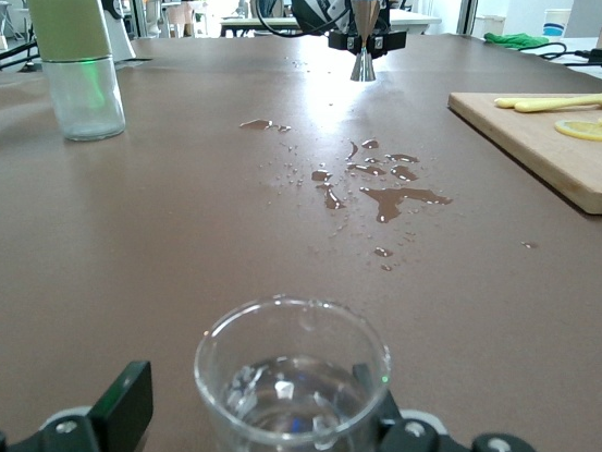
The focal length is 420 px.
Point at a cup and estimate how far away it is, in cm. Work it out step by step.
Position in the image: (293, 415)
Opposite edges: (198, 389), (387, 389)
Span in pixels = 387 - 198 = 189 px
Actual span ≈ 6.4 cm
Depth = focal length × actual span / span in pixels = 420 × 6.4 / 189 = 14.2 cm
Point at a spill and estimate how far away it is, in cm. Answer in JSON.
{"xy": [389, 197], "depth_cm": 32.4}
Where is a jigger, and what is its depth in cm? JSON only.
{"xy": [365, 9], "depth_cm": 64.1}
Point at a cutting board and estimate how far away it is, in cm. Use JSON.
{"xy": [588, 170], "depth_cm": 31.9}
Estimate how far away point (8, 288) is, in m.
0.230
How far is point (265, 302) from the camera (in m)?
0.217
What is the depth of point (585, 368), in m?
0.176
